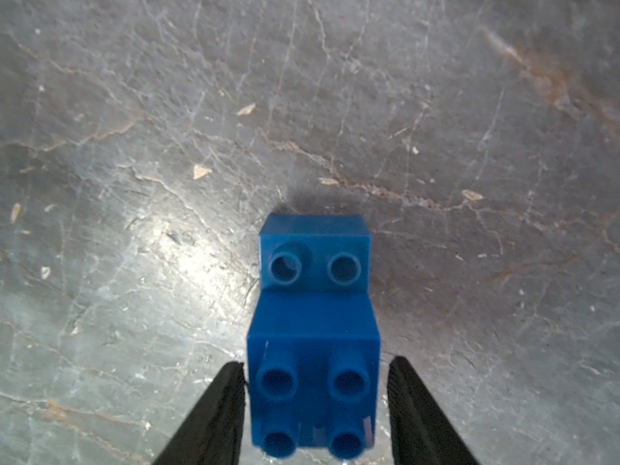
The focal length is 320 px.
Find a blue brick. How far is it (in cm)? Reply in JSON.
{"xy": [315, 250], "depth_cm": 8.8}
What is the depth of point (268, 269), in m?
0.090
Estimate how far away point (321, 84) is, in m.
0.097
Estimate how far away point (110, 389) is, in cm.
12.3
